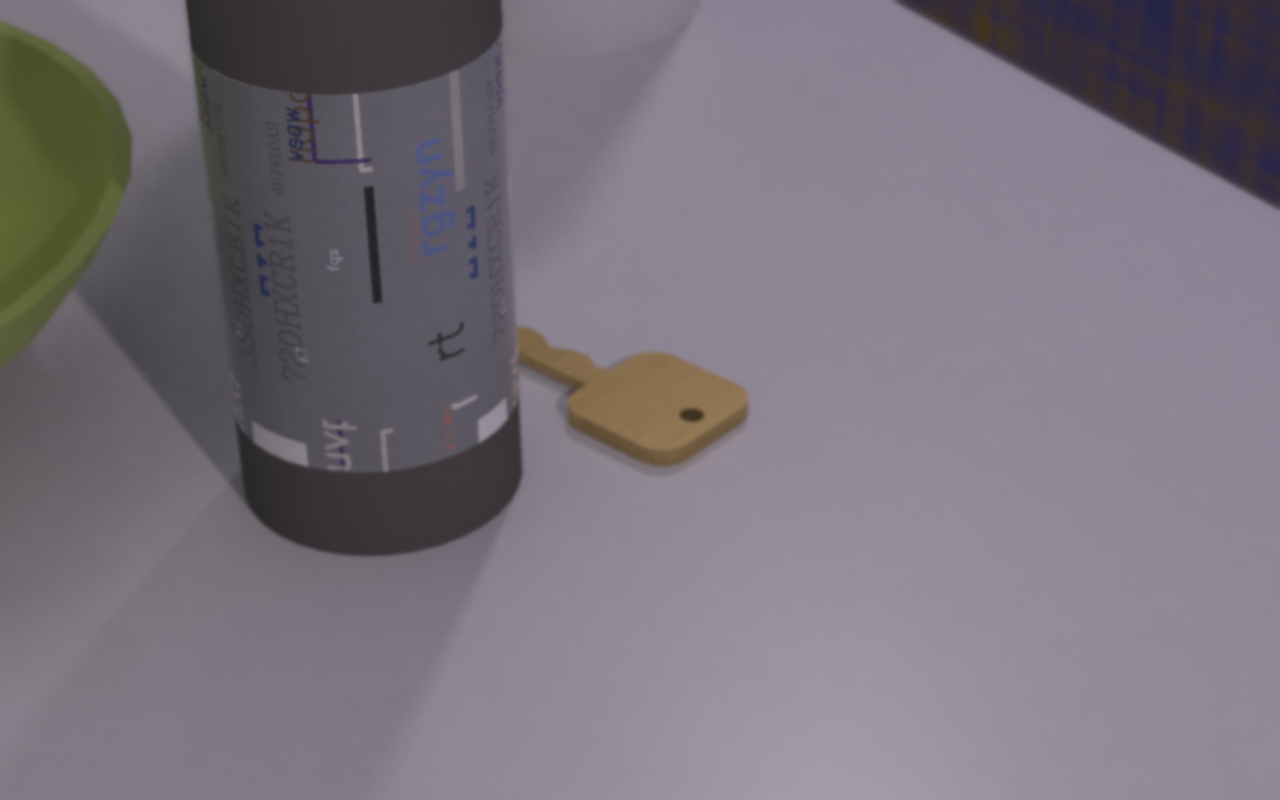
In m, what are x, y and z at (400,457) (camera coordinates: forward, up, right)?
(0.352, -0.008, -0.034)

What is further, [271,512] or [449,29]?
[271,512]

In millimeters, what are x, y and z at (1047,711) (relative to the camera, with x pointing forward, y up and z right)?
(330, -42, 54)

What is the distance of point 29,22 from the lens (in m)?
0.519

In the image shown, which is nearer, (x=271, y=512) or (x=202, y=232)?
(x=271, y=512)

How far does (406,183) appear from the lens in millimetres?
329

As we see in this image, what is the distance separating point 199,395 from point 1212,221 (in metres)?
0.182

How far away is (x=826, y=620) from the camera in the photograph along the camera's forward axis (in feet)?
1.138

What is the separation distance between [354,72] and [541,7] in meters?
0.182

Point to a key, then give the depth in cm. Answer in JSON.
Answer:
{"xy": [641, 400], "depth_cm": 38.9}

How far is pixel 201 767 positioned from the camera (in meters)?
0.322

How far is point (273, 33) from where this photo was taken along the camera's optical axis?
12.46 inches

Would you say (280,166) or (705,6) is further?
(705,6)

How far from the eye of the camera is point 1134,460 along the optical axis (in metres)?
0.379

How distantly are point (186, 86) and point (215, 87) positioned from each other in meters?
0.170

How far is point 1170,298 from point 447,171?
0.479 ft

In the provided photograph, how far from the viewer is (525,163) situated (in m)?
0.464

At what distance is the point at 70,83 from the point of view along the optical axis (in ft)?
1.366
